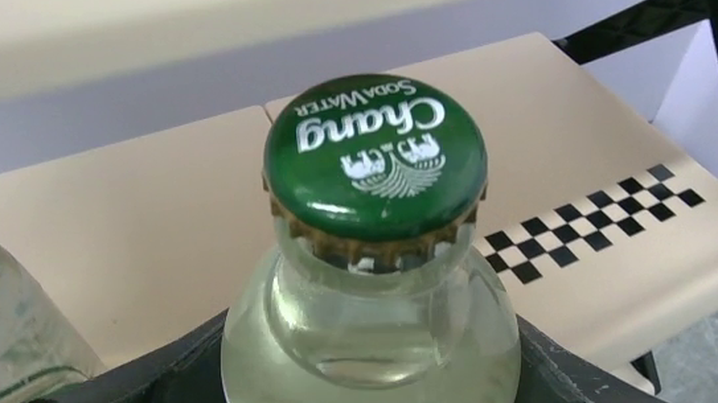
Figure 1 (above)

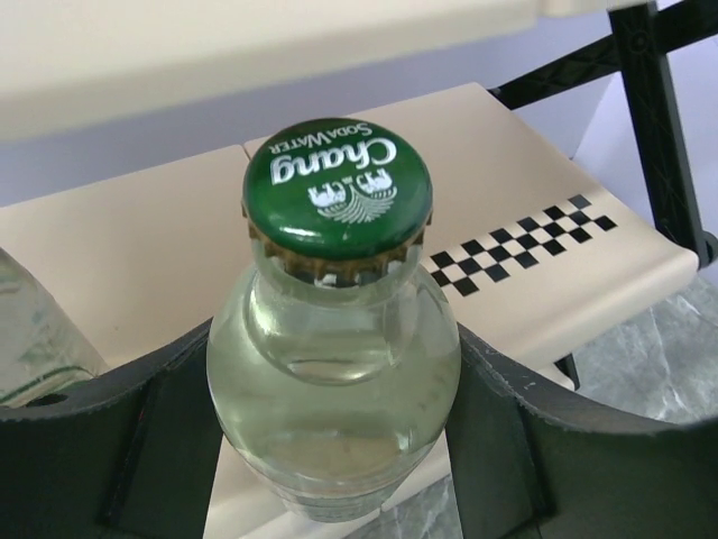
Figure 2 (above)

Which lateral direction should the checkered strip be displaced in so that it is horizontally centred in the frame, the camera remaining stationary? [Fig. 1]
left

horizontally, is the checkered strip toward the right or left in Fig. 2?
right

